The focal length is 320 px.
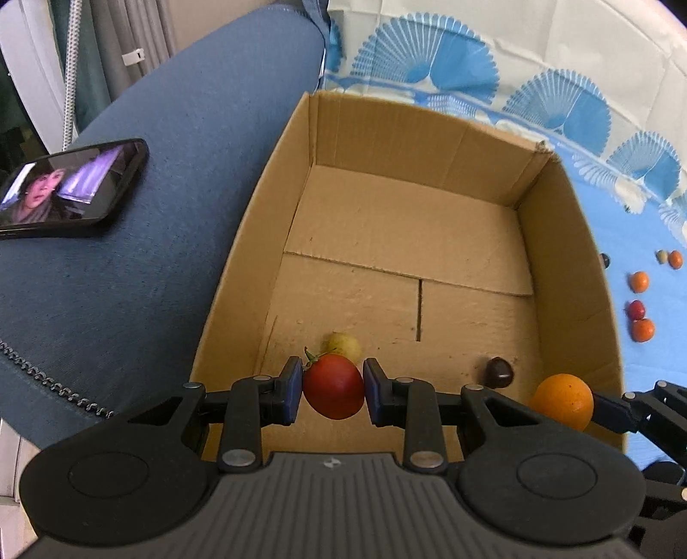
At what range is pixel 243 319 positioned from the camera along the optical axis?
0.210m

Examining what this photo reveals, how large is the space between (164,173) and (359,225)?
19.7 cm

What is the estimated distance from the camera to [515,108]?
1.531 feet

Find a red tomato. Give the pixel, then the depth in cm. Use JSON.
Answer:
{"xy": [334, 392], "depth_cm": 13.5}

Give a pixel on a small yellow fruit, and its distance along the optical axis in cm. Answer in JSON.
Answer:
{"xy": [344, 344], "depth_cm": 24.0}

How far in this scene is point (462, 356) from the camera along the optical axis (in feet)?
0.869

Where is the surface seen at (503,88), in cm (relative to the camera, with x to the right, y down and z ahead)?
(31.0, -36.7, 44.4)

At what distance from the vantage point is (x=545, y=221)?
0.289 meters

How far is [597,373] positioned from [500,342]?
10.5cm

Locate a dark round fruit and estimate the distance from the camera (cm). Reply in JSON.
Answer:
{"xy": [499, 372], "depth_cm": 23.5}

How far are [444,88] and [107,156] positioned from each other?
1.817 feet

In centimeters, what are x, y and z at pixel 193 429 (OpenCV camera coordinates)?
(-3.8, 3.8, 7.4)

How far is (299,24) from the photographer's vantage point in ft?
1.260

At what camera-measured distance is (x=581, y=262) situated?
225 millimetres

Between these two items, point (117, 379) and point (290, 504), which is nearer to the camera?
point (290, 504)

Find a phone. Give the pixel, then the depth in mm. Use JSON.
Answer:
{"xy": [69, 189], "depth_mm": 146}

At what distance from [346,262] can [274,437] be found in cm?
16.8

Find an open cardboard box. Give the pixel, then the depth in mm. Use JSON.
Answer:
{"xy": [558, 241], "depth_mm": 262}

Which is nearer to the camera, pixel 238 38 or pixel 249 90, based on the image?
pixel 249 90

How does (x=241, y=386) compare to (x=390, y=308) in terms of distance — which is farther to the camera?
(x=390, y=308)

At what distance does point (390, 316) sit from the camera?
0.281m

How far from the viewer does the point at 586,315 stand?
0.208 metres
